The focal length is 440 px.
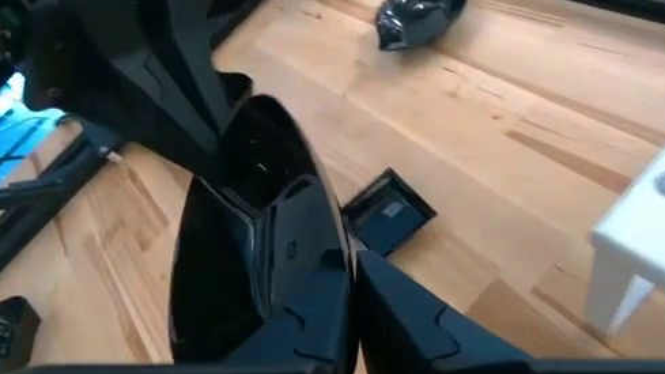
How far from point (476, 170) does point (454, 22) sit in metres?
0.17

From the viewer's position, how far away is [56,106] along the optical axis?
160mm

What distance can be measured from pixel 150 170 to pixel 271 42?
0.22 metres

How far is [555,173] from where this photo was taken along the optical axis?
32.8 cm

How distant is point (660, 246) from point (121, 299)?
45.7cm

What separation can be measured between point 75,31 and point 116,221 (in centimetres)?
42.7

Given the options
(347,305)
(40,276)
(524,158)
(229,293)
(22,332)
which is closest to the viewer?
(347,305)

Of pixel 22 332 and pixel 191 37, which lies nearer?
pixel 191 37

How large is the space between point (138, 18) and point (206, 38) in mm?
27

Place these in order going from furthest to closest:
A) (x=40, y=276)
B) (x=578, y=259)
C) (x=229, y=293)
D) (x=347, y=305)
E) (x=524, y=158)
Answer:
(x=40, y=276) → (x=524, y=158) → (x=578, y=259) → (x=229, y=293) → (x=347, y=305)

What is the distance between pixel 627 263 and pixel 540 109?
0.768ft

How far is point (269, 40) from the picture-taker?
555 millimetres

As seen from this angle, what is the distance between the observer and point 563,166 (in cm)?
32.8

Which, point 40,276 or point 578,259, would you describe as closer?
point 578,259

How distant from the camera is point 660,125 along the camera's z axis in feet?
1.03

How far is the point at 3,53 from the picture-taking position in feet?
0.46

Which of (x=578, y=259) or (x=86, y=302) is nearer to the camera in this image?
(x=578, y=259)

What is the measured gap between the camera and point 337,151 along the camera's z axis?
42.3 centimetres

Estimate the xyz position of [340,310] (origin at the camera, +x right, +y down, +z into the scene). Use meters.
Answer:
(0.001, 0.021, 0.073)

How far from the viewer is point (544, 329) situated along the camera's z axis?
0.28m

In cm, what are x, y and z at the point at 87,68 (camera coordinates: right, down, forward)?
(-8.3, -4.0, 14.5)

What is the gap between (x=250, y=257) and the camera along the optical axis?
0.14 meters

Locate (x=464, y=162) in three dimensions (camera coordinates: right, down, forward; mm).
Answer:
(107, -20, 362)
